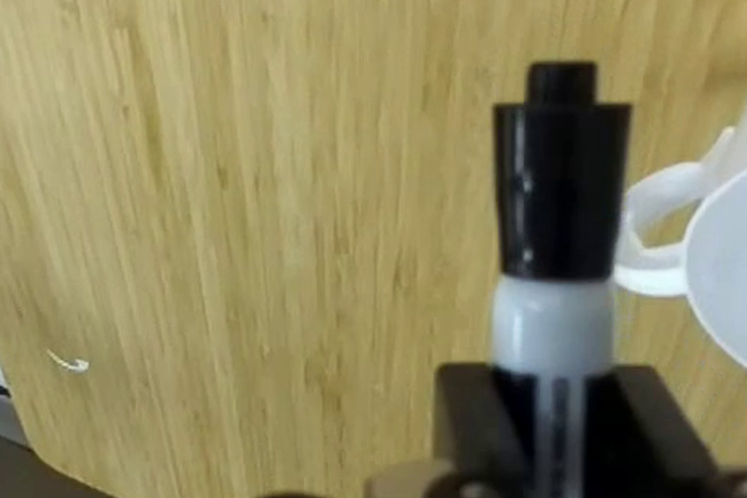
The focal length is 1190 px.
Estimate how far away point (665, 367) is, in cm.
38.9
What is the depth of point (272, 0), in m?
0.350
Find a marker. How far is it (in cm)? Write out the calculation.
Position in the image: (561, 131)
Edge pixels: (492, 320), (611, 322)
Apparent size = sqrt((611 - 492)^2 + (322 - 320)^2) = 119 px
Real size ≈ 1.6 cm
Distance from the camera = focal length * real size / apparent size = 1190 * 1.6 / 119 = 16.0 cm
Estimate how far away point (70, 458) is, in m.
0.670
